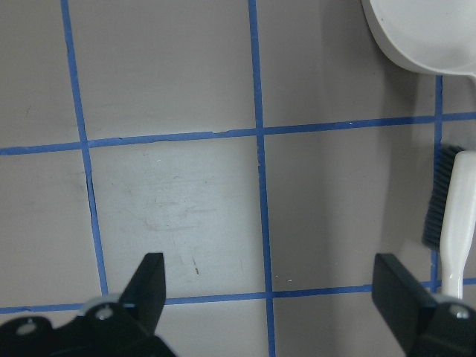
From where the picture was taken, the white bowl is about 17.4 inches away.
